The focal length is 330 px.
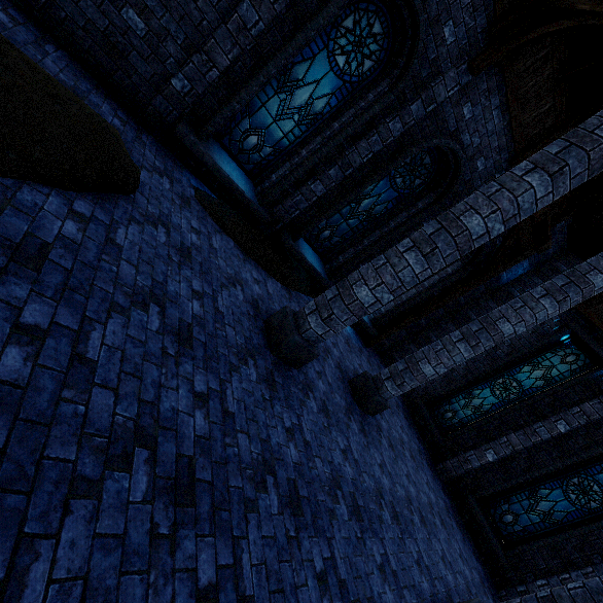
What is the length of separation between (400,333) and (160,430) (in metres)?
10.9

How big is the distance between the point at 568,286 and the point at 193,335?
6.51 meters

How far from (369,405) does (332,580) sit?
13.1 ft

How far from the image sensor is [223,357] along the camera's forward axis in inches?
152

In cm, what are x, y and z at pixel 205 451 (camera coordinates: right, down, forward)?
(-84, 131, 281)

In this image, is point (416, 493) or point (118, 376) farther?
point (416, 493)

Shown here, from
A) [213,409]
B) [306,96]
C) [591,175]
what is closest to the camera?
[213,409]

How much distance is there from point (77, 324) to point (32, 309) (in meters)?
0.31

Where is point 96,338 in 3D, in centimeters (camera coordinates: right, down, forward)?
(-162, 29, 254)

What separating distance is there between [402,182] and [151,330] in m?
7.31

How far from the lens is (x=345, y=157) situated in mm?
7063

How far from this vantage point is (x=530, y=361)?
1043cm

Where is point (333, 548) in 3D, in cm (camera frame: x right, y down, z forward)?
(35, 273, 355)

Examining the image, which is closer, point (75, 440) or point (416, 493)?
point (75, 440)

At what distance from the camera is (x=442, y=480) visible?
9.67 metres

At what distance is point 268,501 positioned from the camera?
10.2 ft

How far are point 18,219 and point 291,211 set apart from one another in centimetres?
563

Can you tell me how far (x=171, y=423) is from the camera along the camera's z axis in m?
2.67

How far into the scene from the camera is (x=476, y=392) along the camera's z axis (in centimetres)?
1080

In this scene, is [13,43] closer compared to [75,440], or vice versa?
[75,440]

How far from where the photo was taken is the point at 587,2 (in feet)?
17.8

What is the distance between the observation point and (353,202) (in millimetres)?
8394

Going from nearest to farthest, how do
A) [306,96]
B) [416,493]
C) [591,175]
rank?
[591,175] → [306,96] → [416,493]
